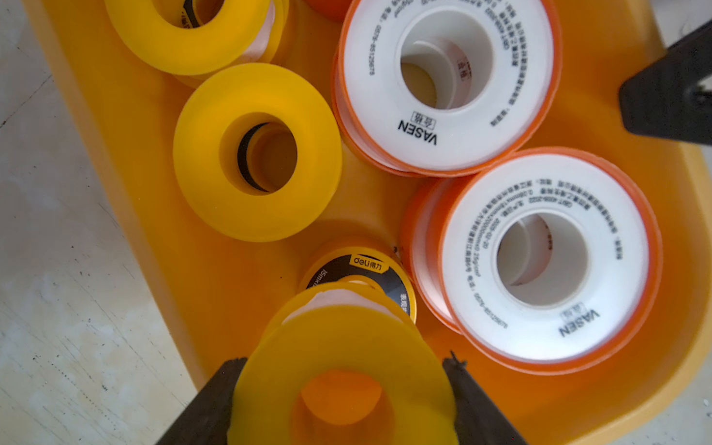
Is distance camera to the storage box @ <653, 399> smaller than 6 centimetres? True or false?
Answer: False.
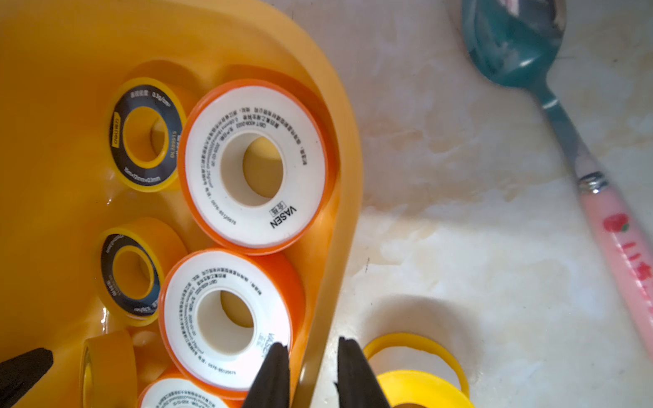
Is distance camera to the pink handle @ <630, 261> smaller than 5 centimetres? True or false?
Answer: False.
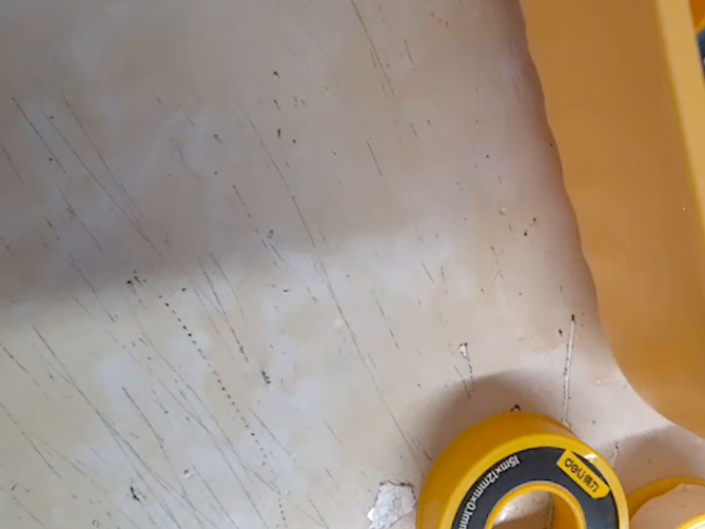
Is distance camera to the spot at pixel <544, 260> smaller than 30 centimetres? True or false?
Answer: True.
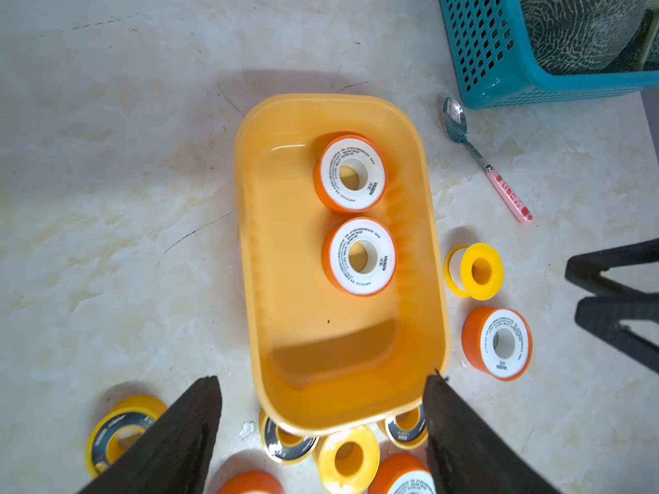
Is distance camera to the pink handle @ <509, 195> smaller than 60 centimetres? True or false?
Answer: True.
